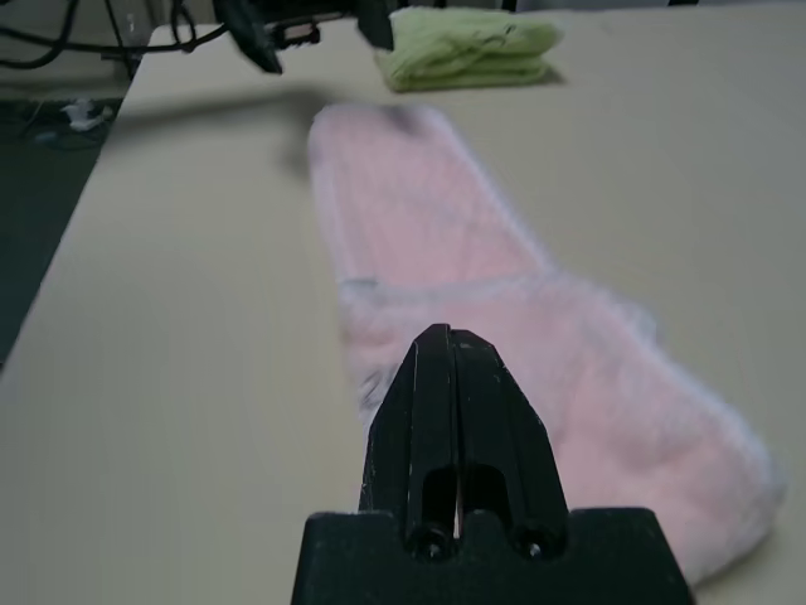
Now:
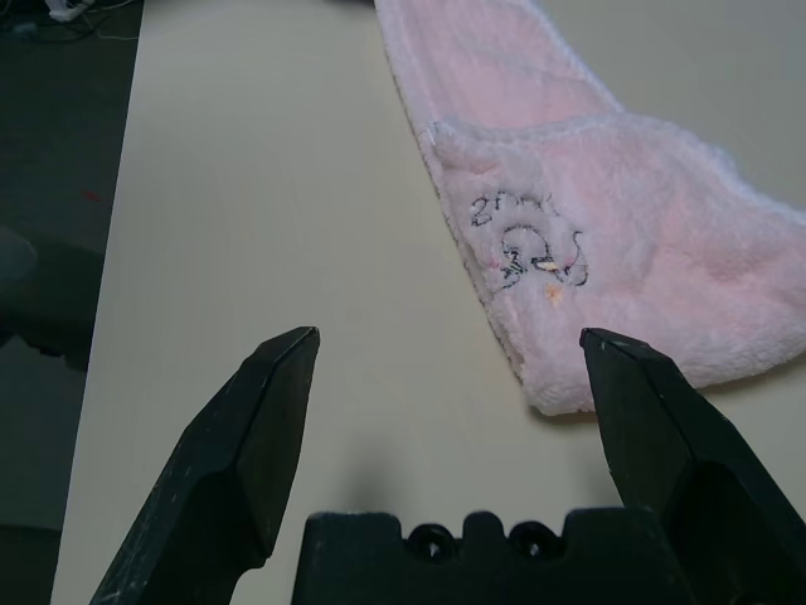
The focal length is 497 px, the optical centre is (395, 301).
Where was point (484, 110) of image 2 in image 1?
[400, 263]
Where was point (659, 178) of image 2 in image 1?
[567, 348]
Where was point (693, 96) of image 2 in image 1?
[620, 240]
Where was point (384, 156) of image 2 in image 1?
[291, 315]
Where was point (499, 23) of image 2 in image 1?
[430, 167]
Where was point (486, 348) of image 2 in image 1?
hidden
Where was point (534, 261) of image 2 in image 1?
hidden
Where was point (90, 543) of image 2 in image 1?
out of view
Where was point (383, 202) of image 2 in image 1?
[280, 370]
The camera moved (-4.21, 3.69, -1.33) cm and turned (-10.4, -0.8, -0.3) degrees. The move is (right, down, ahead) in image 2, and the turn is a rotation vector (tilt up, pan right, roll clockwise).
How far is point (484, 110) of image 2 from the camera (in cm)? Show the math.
Same point in image 1: (400, 263)
Lens distortion: small
Without the rotation = (400, 263) rotated by (10.4, 0.8, 0.3) degrees = (408, 170)
Parallax in x = 408 - 484 = -76 px
Pixels from centre = 408 - 395 = 13 px
Depth = (focal length * move right - pixels from centre * move ahead) / parallax = (497 * (-4.21) - 13 * (-1.33)) / (-76) = (-2092.37 - (-17.29)) / (-76) = -2075.08 / (-76) = 27.3 cm
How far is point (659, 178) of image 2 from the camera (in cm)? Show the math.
Same point in image 1: (567, 348)
Lens distortion: small
Without the rotation = (567, 348) rotated by (10.4, 0.8, 0.3) degrees = (575, 258)
Parallax in x = 575 - 659 = -84 px
Pixels from centre = 575 - 395 = 180 px
Depth = (focal length * move right - pixels from centre * move ahead) / parallax = (497 * (-4.21) - 180 * (-1.33)) / (-84) = (-2092.37 - (-239.4)) / (-84) = -1852.97 / (-84) = 22.1 cm
